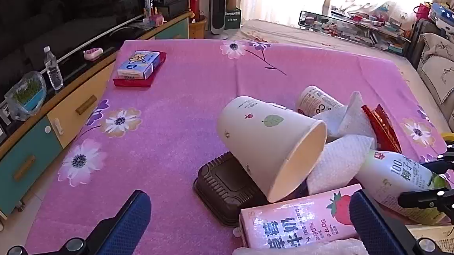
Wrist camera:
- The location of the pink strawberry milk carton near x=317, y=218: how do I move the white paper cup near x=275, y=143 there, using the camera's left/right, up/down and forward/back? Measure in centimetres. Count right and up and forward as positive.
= (+3.7, -6.4, +0.4)
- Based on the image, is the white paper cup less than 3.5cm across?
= No.
